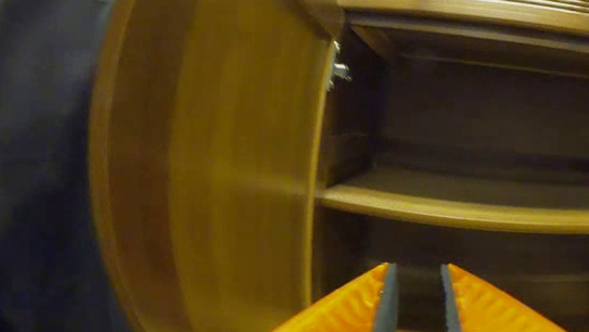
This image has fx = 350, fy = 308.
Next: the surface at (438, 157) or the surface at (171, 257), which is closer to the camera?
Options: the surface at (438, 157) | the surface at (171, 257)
the surface at (171, 257)
